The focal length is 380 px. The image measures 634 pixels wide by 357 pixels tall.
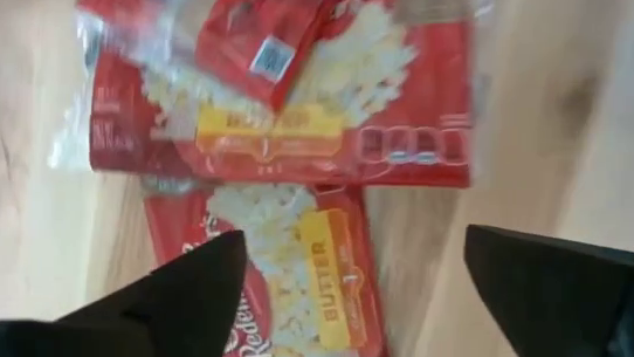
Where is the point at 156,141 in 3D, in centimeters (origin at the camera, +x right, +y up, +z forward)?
(-6.8, 1.6, 16.1)

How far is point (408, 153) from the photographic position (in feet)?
0.449

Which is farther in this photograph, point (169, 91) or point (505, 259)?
point (169, 91)

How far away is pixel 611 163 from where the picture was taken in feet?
0.486

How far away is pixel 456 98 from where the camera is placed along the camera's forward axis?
13.5cm

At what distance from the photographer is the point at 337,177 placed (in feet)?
0.469

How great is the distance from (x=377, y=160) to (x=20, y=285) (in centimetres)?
20.9

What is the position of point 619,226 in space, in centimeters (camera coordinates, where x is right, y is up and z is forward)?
(12.0, -1.9, 14.8)

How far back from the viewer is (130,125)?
16.1 centimetres

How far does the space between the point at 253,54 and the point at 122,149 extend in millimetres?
71

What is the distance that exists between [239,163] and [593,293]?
122 mm

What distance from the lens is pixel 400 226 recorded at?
16.5 centimetres

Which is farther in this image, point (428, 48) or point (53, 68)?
point (53, 68)

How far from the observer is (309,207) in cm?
15.5

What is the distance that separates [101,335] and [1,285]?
0.216 meters

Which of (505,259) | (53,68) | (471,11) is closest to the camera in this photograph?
(505,259)

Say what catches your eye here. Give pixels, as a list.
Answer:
- bag [294, 287]

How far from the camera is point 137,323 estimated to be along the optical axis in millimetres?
62
